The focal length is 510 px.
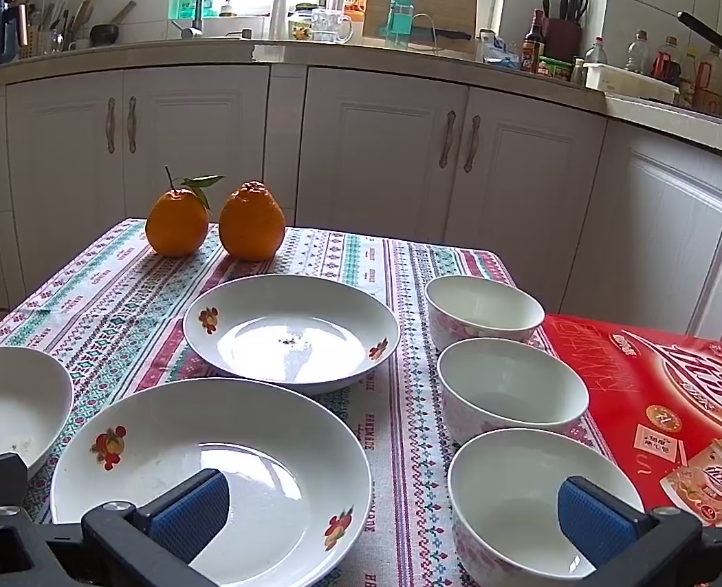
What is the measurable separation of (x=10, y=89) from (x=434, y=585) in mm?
1458

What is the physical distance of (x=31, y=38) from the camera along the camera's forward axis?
1.180 m

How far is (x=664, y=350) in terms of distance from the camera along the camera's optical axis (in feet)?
1.766

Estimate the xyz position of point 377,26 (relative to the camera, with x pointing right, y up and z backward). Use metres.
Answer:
(0.038, 0.817, -1.412)

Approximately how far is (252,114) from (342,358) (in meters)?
0.900

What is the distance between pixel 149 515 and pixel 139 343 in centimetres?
36.5

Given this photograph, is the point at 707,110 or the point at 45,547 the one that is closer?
the point at 45,547

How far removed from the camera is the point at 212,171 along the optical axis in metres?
1.206

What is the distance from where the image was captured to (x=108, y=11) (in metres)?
1.390

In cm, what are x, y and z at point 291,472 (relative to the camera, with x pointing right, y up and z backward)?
(-4.4, -10.8, -29.7)

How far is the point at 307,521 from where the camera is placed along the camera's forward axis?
0.866 feet

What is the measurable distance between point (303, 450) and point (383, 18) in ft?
4.765

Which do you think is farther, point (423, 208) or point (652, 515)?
point (423, 208)

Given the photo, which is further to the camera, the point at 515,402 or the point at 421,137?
the point at 421,137

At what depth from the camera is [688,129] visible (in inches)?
30.36

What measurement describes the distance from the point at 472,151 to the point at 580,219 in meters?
0.358

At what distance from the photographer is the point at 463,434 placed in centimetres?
32.3

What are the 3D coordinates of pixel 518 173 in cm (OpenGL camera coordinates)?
(38.8, 30.9, -122.7)

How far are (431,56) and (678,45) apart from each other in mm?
847

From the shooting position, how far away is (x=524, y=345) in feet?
1.251

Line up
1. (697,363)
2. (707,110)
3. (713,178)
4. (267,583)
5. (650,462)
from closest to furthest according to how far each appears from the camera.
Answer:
(267,583), (650,462), (697,363), (713,178), (707,110)

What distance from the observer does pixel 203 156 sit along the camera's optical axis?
118.9 centimetres

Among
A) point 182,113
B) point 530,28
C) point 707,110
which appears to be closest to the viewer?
point 182,113
